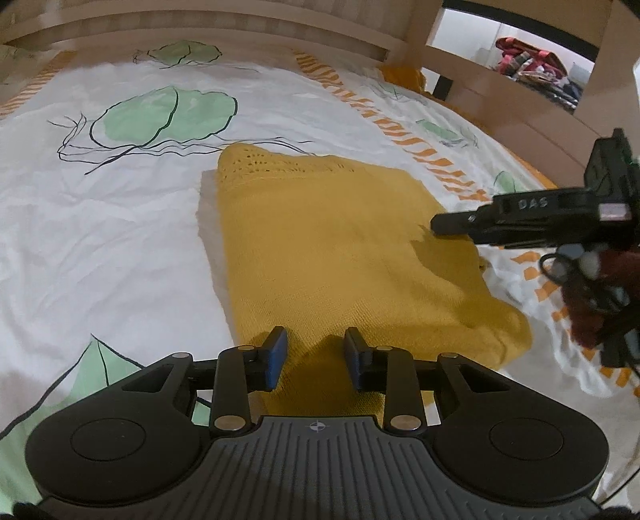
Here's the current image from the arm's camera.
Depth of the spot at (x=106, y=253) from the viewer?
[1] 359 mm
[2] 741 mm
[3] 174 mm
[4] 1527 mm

[3] 174 mm

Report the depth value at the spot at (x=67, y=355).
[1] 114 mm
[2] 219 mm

[1] 114 mm

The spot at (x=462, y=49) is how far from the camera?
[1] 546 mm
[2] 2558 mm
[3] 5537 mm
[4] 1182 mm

[4] 1182 mm

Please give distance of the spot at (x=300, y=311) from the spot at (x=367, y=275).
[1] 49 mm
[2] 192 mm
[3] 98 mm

[1] 49 mm

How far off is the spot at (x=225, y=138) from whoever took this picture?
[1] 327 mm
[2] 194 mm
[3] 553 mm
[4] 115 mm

[1] 327 mm

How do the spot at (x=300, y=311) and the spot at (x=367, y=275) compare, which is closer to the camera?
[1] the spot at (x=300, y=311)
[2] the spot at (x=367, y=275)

[1] the spot at (x=300, y=311)

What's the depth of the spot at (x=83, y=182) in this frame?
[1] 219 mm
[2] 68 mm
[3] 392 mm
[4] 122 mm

[1] 219 mm

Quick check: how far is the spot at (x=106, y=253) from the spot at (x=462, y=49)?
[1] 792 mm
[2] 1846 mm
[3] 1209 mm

[2] 1846 mm

